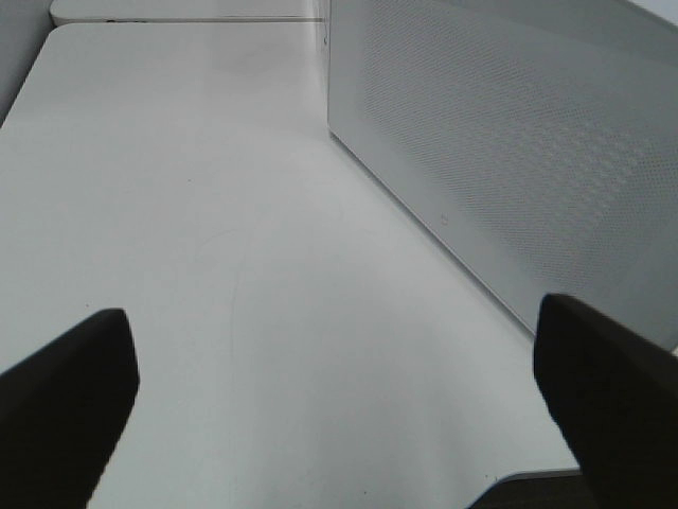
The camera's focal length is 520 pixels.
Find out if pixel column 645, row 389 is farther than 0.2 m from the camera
Nope

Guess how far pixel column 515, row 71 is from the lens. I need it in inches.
Seen from the camera, pixel column 515, row 71 lies at a depth of 12.4 in.

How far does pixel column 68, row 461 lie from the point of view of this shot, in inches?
In this image, the depth of pixel column 68, row 461 is roughly 3.6 in.

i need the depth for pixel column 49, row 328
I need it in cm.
Pixel column 49, row 328 appears at a camera distance of 40.7 cm.

